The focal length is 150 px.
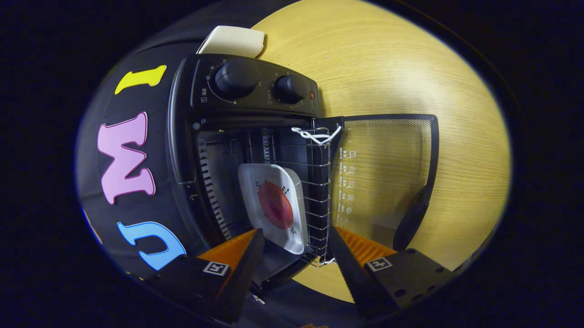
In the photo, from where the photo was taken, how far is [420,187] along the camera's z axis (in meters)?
0.14

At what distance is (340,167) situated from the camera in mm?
214

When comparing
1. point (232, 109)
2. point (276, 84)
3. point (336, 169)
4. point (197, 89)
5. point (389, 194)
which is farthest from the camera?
point (336, 169)

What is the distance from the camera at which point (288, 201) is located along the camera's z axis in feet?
0.59

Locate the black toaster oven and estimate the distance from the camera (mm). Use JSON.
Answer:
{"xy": [246, 98], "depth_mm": 108}

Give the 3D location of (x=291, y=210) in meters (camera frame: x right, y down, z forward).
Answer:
(-0.006, 0.058, 0.181)

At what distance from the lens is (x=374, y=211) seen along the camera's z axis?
19.2 centimetres

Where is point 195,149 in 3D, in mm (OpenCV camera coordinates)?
(-72, -17, 89)

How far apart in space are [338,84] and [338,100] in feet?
0.10

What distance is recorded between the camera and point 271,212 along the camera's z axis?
222 mm

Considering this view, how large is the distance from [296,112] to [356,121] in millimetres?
67

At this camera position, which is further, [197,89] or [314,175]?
[314,175]

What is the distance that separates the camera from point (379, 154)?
171 mm

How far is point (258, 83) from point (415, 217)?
0.733 ft

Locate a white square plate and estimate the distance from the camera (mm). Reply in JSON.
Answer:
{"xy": [255, 182], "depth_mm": 227}

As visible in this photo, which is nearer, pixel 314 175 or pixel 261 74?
pixel 261 74

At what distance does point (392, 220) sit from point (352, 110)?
0.624 feet

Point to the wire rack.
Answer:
[319, 182]

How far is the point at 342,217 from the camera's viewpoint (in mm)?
233

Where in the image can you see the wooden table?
[388, 68]

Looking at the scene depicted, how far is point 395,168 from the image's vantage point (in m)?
0.16
